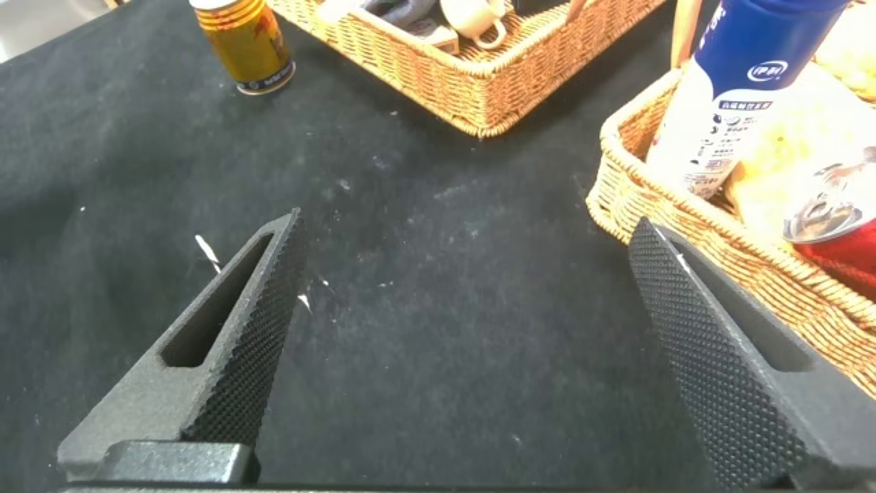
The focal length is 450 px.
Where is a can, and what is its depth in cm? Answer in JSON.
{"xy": [764, 34], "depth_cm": 19.4}
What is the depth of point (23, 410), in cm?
29.8
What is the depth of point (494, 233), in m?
0.32
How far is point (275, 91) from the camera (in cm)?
45.6
